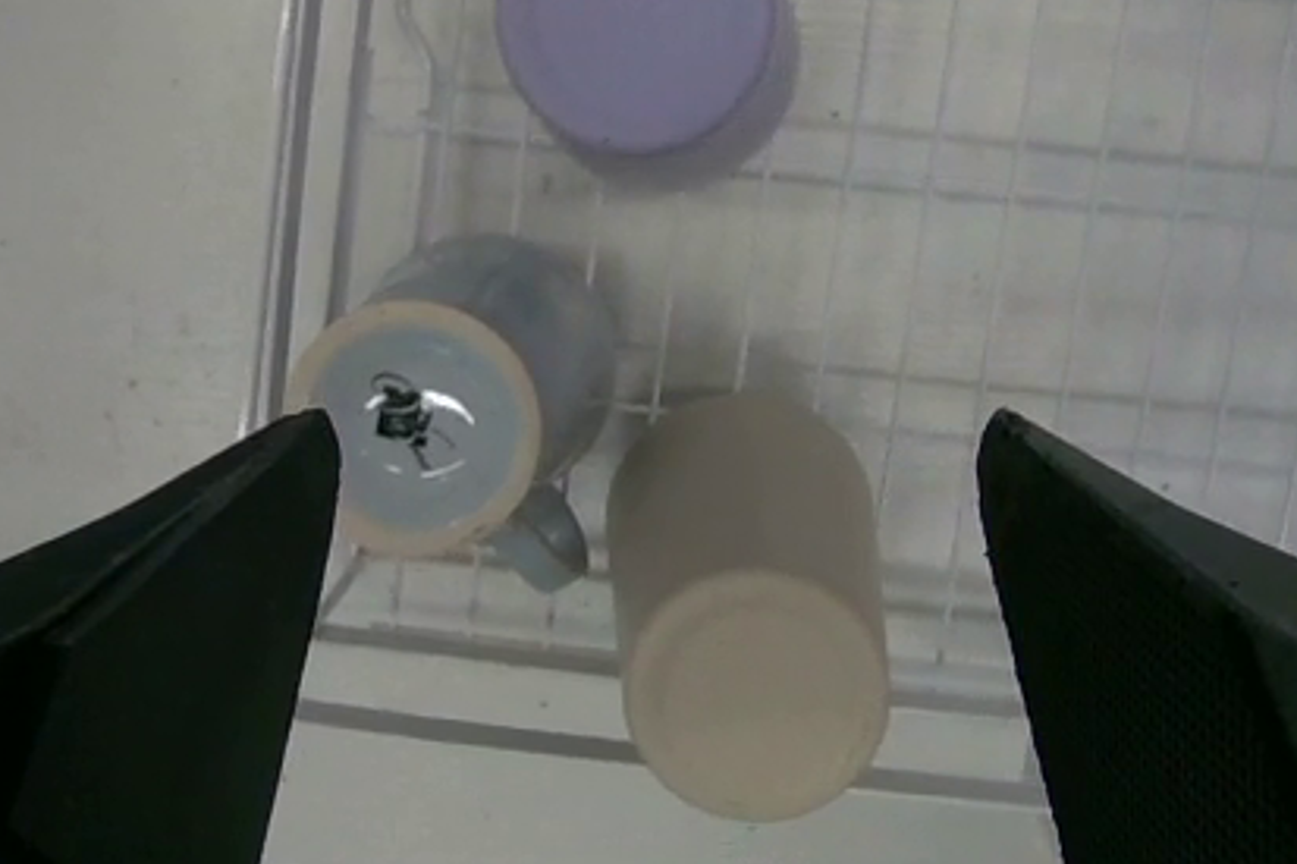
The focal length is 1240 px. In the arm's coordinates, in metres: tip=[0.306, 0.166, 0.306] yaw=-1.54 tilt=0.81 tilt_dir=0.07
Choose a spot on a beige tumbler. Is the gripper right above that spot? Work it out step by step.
Beige tumbler: pixel (742, 541)
Spot straight below the gripper: (696, 257)
Error right in the picture ≈ 0.014 m
Error up in the picture ≈ -0.056 m
Picture right, in the arm's axes = (cos(yaw), sin(yaw)) = (cos(-1.54), sin(-1.54)) = (0.031, -1.000)
Picture up, in the arm's axes = (-sin(yaw), cos(yaw)) = (1.000, 0.031)
Move = error right × picture right + error up × picture up = 0.014 × (0.031, -1.000) + (-0.056) × (1.000, 0.031) = (-0.056, -0.016) m
Target = tip + move = (0.306, 0.166) + (-0.056, -0.016) = (0.250, 0.150) m
Length of the move = √((-0.056)² + (-0.016)²) = 0.058 m
Lined up (within 0.02 m)? 0.058 ≥ 0.02, so no
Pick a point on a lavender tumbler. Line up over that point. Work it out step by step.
Lavender tumbler: pixel (645, 20)
Spot straight below the gripper: (696, 257)
Error right in the picture ≈ -0.007 m
Error up in the picture ≈ 0.061 m
Picture right, in the arm's axes = (cos(yaw), sin(yaw)) = (cos(-1.54), sin(-1.54)) = (0.031, -1.000)
Picture up, in the arm's axes = (-sin(yaw), cos(yaw)) = (1.000, 0.031)
Move = error right × picture right + error up × picture up = -0.007 × (0.031, -1.000) + 0.061 × (1.000, 0.031) = (0.061, 0.009) m
Target = tip + move = (0.306, 0.166) + (0.061, 0.009) = (0.367, 0.175) m
Length of the move = √(0.061² + 0.009²) = 0.062 m
Lined up before moving (within 0.02 m)? 0.062 ≥ 0.02, so no
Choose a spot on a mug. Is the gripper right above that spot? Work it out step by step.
Mug: pixel (463, 384)
Spot straight below the gripper: (696, 257)
Error right in the picture ≈ -0.056 m
Error up in the picture ≈ -0.023 m
Picture right, in the arm's axes = (cos(yaw), sin(yaw)) = (cos(-1.54), sin(-1.54)) = (0.031, -1.000)
Picture up, in the arm's axes = (-sin(yaw), cos(yaw)) = (1.000, 0.031)
Move = error right × picture right + error up × picture up = -0.056 × (0.031, -1.000) + (-0.023) × (1.000, 0.031) = (-0.025, 0.055) m
Target = tip + move = (0.306, 0.166) + (-0.025, 0.055) = (0.281, 0.221) m
Length of the move = √((-0.025)² + 0.055²) = 0.060 m
Lined up (within 0.02 m)? 0.060 ≥ 0.02, so no
